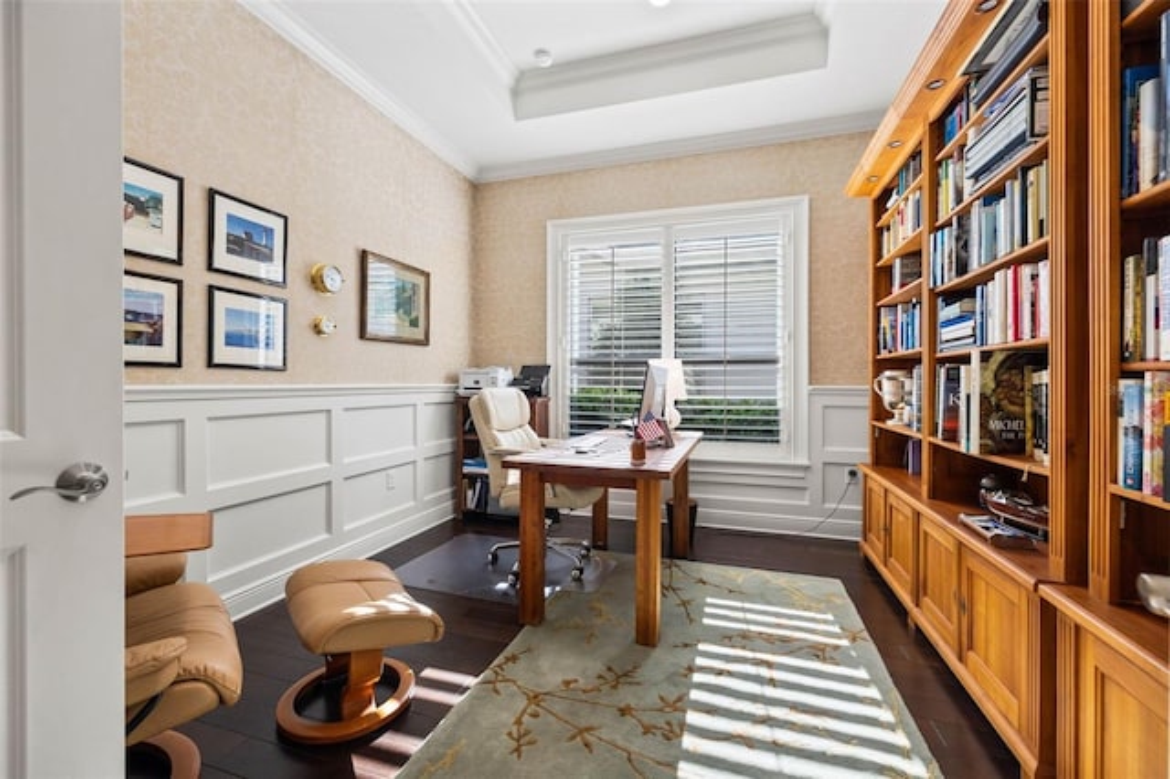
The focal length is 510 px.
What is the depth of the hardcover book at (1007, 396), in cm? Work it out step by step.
Edge pixels: (1006, 350), (1006, 455)
Real size ≈ 38.2 cm
Size in pixels = 455 - 350 = 105 px
Distance from the camera = focal length · real size / size in pixels = 510 · 38.2 / 105 = 185.5 cm
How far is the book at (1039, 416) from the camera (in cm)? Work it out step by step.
Edge pixels: (1038, 370), (1038, 462)
Real size ≈ 30.8 cm
Size in pixels = 462 - 370 = 92 px
Distance from the camera = focal length · real size / size in pixels = 510 · 30.8 / 92 = 170.7 cm
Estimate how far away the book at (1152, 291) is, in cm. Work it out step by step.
Edge pixels: (1150, 238), (1150, 360)
Real size ≈ 27.3 cm
Size in pixels = 360 - 238 = 122 px
Distance from the camera = focal length · real size / size in pixels = 510 · 27.3 / 122 = 114.1 cm
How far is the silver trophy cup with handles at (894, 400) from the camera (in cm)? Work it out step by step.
Edge pixels: (893, 370), (893, 423)
Real size ≈ 29.5 cm
Size in pixels = 423 - 370 = 53 px
Distance from the camera = focal length · real size / size in pixels = 510 · 29.5 / 53 = 283.9 cm
